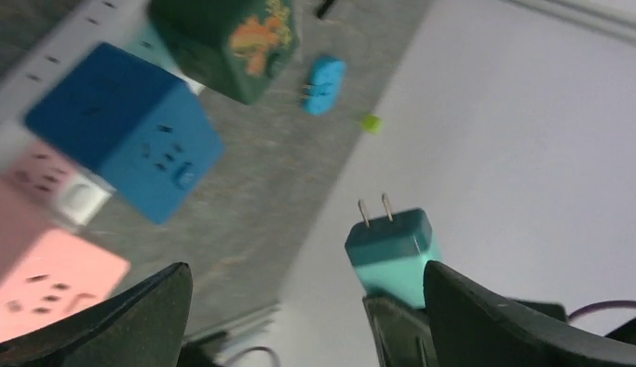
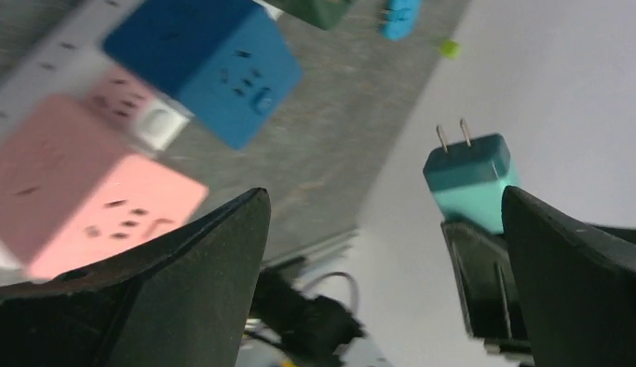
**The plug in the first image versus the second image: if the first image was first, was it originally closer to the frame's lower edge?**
yes

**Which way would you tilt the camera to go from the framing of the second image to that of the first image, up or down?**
up

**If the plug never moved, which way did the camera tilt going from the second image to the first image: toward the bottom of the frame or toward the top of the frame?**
toward the top of the frame

